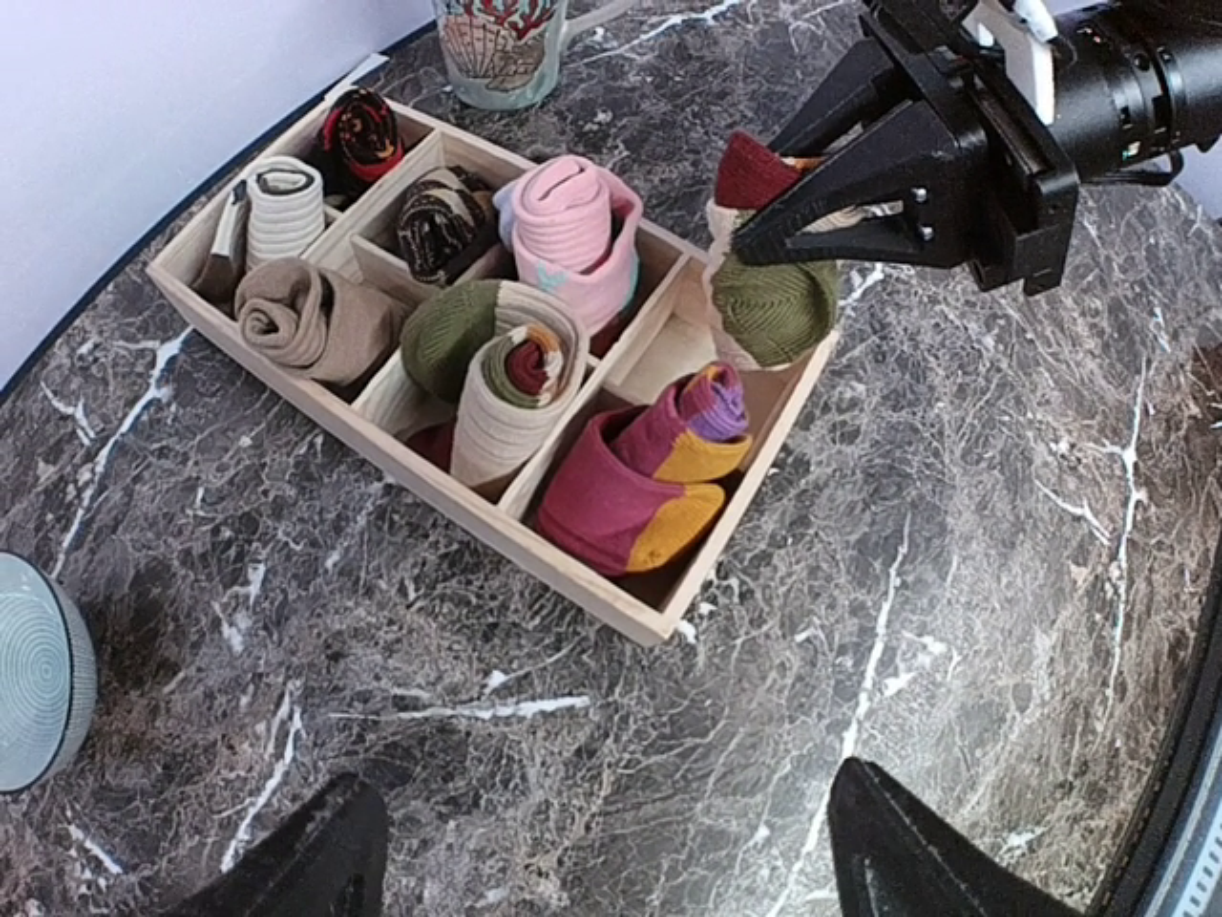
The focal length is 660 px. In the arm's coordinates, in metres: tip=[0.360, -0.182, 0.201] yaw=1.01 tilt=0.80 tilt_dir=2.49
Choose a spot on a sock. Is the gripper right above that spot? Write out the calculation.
Sock: pixel (447, 220)
Spot straight below the gripper: (571, 744)
Error right in the image ≈ -0.058 m
Error up in the image ≈ 0.214 m
Image right, in the arm's axes = (cos(yaw), sin(yaw)) = (cos(1.01), sin(1.01)) = (0.532, 0.847)
Image up, in the arm's axes = (-sin(yaw), cos(yaw)) = (-0.847, 0.532)
Move = error right × image right + error up × image up = -0.058 × (0.532, 0.847) + 0.214 × (-0.847, 0.532) = (-0.212, 0.065) m
Goal = tip + move = (0.360, -0.182) + (-0.212, 0.065) = (0.148, -0.117) m
Distance to move = √((-0.212)² + 0.065²) = 0.222 m
Lined up (within 0.02 m)? 0.222 ≥ 0.02, so no
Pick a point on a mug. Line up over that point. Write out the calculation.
Mug: pixel (503, 46)
Spot straight below the gripper: (571, 744)
Error right in the image ≈ -0.045 m
Error up in the image ≈ 0.371 m
Image right, in the arm's axes = (cos(yaw), sin(yaw)) = (cos(1.01), sin(1.01)) = (0.532, 0.847)
Image up, in the arm's axes = (-sin(yaw), cos(yaw)) = (-0.847, 0.532)
Move = error right × image right + error up × image up = -0.045 × (0.532, 0.847) + 0.371 × (-0.847, 0.532) = (-0.338, 0.159) m
Goal = tip + move = (0.360, -0.182) + (-0.338, 0.159) = (0.022, -0.023) m
Distance to move = √((-0.338)² + 0.159²) = 0.374 m
Lined up before the move (within 0.02 m)? 0.374 ≥ 0.02, so no
